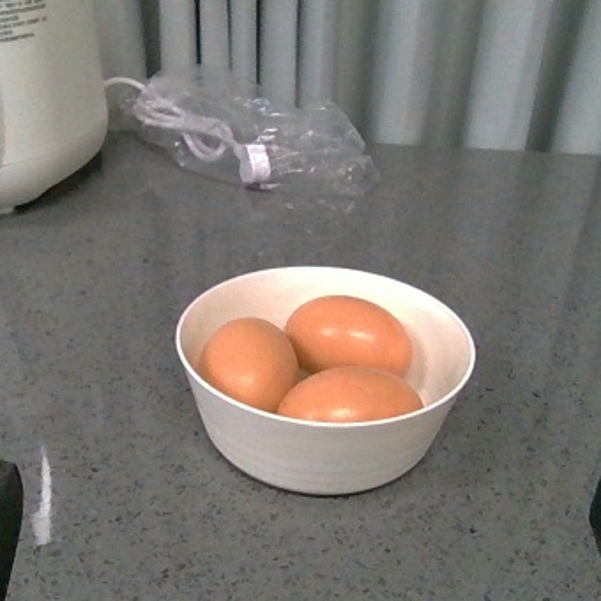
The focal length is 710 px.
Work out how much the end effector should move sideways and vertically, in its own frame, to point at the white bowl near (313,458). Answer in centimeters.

The gripper should go 1.8 cm to the right and 9.6 cm down.

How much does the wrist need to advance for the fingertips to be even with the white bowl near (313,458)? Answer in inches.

I'd say 4.6 in.

